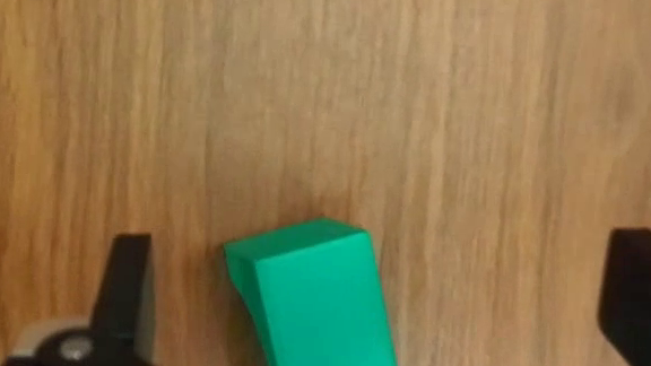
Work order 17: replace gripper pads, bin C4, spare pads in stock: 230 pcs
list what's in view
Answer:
A green block, a wood-grain surface, and black gripper fingers at the sides.
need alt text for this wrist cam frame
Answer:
A green block on a wood-grain surface between two dark gripper fingers.
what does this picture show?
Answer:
It's a close view of a wood-grain surface with a plain green block near the bottom and black gripper parts at the left and right edges.
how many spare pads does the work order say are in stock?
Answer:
230 pcs
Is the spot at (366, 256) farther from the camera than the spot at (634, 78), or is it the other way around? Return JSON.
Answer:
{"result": "spot at (634, 78)"}
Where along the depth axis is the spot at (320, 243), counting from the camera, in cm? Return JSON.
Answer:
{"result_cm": 20.6}
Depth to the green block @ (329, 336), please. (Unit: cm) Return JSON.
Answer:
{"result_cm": 20.7}
